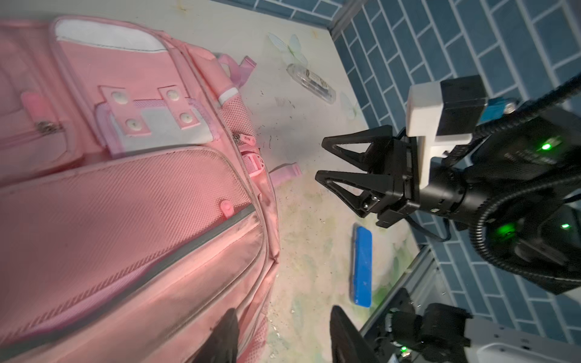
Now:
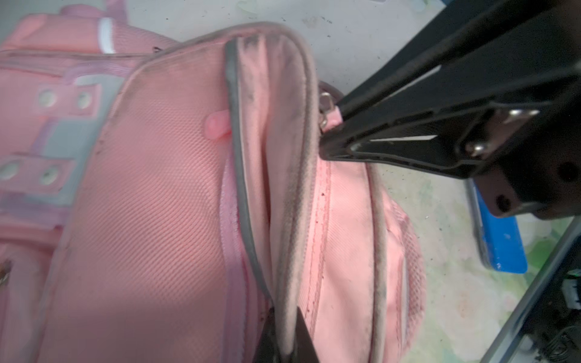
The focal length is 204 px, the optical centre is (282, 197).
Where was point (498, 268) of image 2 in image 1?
[356, 302]
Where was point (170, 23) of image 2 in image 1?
hidden
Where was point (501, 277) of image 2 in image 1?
[357, 308]
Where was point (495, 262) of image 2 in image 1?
[355, 298]
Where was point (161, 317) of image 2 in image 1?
[166, 314]
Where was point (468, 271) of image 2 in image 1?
[340, 303]
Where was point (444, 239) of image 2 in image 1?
[332, 280]
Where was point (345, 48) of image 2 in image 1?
[300, 130]
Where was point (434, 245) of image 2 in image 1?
[325, 283]
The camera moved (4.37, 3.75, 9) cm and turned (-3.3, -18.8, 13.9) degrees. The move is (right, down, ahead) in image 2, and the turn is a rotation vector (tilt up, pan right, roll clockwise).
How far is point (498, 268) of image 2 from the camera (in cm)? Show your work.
Match in image 1: (356, 302)
Lens distortion: small, but non-square pixels can throw off triangulation
Estimated depth ~ 25.5 cm
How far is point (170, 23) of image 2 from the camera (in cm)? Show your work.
Match in image 1: hidden, so can't triangulate
Estimated depth ~ 29.3 cm
